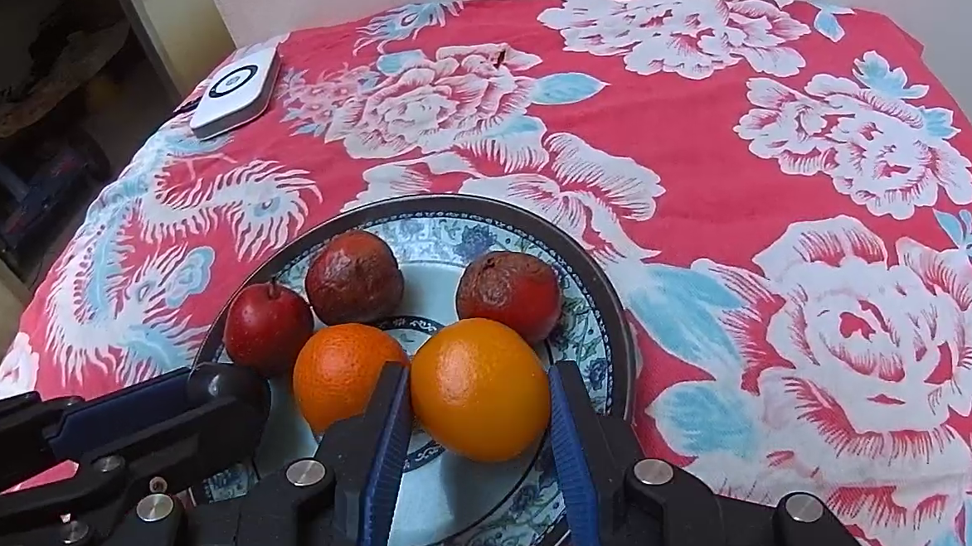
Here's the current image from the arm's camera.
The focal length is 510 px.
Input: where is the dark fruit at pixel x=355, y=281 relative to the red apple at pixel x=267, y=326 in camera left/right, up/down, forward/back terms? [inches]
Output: right 1.1 inches, up 0.6 inches, forward 0.3 inches
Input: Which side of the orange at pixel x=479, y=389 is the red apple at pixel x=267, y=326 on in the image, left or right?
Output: left
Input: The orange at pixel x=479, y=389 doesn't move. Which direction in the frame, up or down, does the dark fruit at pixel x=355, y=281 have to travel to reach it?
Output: down
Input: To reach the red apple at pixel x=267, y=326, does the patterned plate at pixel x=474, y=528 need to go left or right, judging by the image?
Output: left
